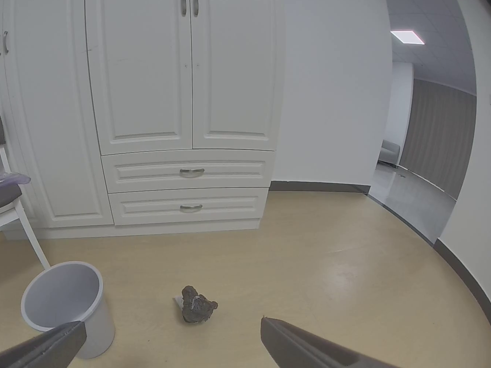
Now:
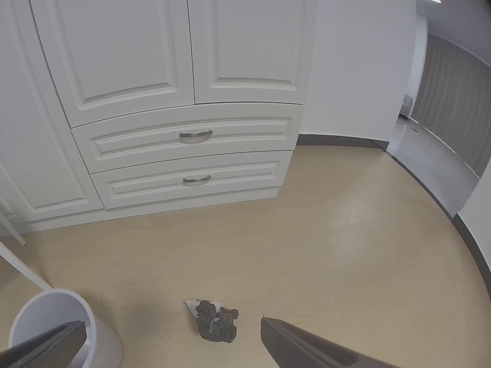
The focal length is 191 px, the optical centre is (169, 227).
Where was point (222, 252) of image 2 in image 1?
[208, 265]
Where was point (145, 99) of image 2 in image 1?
[158, 142]
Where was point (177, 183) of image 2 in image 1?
[175, 209]
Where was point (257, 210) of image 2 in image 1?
[241, 237]
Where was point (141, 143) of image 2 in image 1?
[151, 174]
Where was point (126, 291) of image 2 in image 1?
[124, 288]
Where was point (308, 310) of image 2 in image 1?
[282, 312]
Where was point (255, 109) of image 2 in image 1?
[237, 154]
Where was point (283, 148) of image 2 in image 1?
[260, 186]
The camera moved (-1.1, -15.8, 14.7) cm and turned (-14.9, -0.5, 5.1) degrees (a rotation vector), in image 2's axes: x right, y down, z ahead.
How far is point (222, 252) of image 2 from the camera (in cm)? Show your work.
Same point in image 1: (208, 265)
Lens distortion: small
Without the rotation = (208, 265) rotated by (14.9, 0.5, -5.1) degrees = (210, 211)
Shift in y = 211 - 252 = -41 px
Pixels from centre = 211 - 227 = -16 px
Depth = (focal length · move down - pixels from centre · move ahead) / shift = (191 · (-15.8) - (-16) · 14.7) / (-41) = (-3017.8 - (-235.2)) / (-41) = -2782.6 / (-41) = 67.9 cm
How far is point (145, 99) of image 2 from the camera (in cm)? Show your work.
Same point in image 1: (158, 142)
Lens distortion: too large to triangulate
Estimated depth ≈ 49.3 cm
